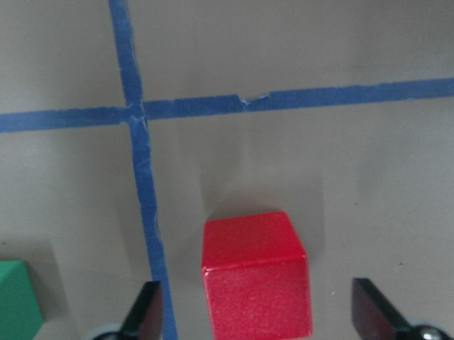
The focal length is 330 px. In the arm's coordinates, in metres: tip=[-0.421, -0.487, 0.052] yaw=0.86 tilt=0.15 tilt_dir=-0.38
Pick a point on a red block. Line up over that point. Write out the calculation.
Red block: at (254, 260)
Going straight down, the gripper lands at: (254, 289)
Error right in the picture ≈ 0.000 m
Error up in the picture ≈ 0.017 m
Picture right, in the arm's axes = (cos(yaw), sin(yaw)) = (cos(0.86), sin(0.86)) = (0.652, 0.758)
Picture up, in the arm's axes = (-sin(yaw), cos(yaw)) = (-0.758, 0.652)
Move = error right × picture right + error up × picture up = 0.000 × (0.652, 0.758) + 0.017 × (-0.758, 0.652) = (-0.013, 0.011) m
New position = tip + move = (-0.421, -0.487) + (-0.013, 0.011) = (-0.434, -0.476) m
Length of the move = √((-0.013)² + 0.011²) = 0.017 m
Already lined up (within 0.02 m)? 0.017 < 0.02, so yes
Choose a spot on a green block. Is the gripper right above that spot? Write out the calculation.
Green block: at (21, 319)
Going straight down, the gripper lands at: (254, 289)
Error right in the picture ≈ -0.131 m
Error up in the picture ≈ -0.031 m
Picture right, in the arm's axes = (cos(yaw), sin(yaw)) = (cos(0.86), sin(0.86)) = (0.652, 0.758)
Picture up, in the arm's axes = (-sin(yaw), cos(yaw)) = (-0.758, 0.652)
Move = error right × picture right + error up × picture up = -0.131 × (0.652, 0.758) + (-0.031) × (-0.758, 0.652) = (-0.062, -0.120) m
New position = tip + move = (-0.421, -0.487) + (-0.062, -0.120) = (-0.483, -0.607) m
Length of the move = √((-0.062)² + (-0.120)²) = 0.135 m
Lined up (within 0.02 m)? 0.135 ≥ 0.02, so no
